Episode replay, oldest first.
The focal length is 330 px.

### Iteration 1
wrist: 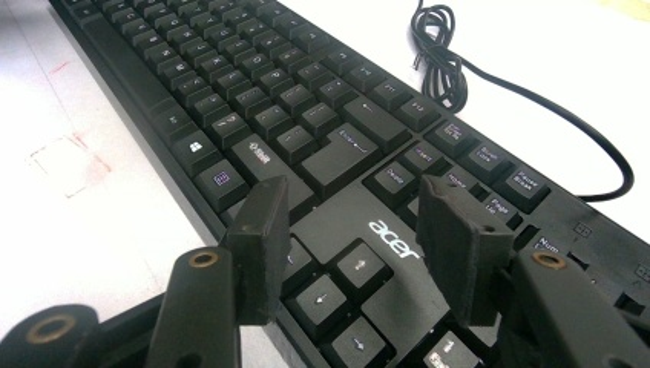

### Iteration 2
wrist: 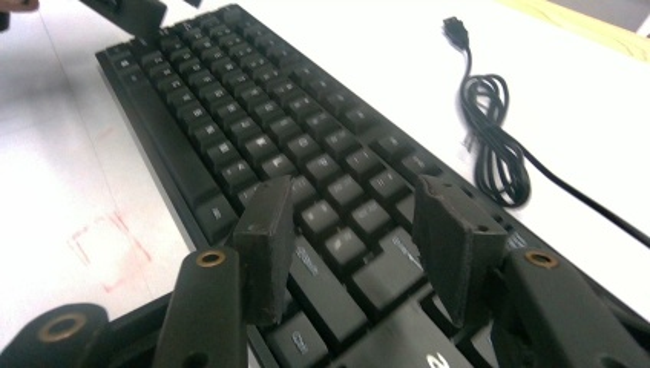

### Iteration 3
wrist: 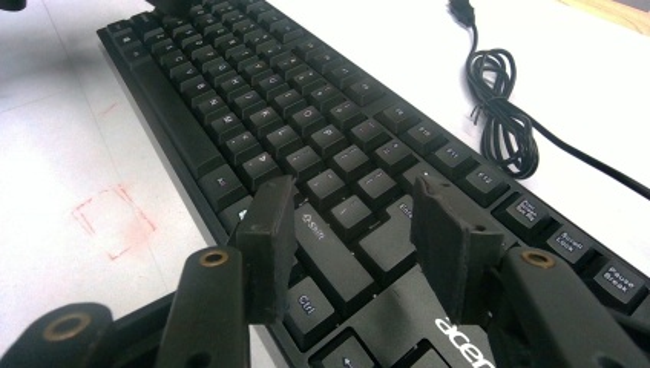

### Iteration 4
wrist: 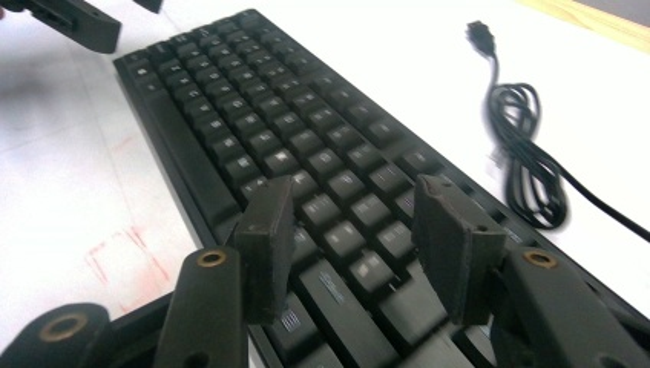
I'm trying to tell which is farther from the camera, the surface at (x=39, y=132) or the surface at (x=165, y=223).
surface at (x=39, y=132)

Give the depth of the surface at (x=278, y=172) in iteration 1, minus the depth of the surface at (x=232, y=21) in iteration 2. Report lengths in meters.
-0.132

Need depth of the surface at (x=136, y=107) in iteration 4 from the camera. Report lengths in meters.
0.222

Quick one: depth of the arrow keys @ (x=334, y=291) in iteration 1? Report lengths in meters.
0.117

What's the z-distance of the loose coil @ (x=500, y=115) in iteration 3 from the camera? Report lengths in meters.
0.194

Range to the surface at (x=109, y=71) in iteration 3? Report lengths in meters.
0.248

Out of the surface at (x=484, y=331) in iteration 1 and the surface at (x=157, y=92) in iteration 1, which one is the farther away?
surface at (x=157, y=92) in iteration 1

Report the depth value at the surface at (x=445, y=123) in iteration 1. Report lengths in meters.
0.162

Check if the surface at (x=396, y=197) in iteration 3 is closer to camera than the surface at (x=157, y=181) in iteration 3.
yes

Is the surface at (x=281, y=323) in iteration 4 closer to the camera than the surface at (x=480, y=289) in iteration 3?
no

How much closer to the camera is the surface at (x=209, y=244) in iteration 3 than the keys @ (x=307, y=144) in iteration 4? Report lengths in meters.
0.025

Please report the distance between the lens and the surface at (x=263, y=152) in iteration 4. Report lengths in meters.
0.184

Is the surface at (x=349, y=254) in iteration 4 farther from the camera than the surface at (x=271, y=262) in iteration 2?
yes

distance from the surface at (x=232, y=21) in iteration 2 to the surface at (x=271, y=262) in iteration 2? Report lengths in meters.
0.264

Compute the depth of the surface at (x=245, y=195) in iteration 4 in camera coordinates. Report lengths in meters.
0.166

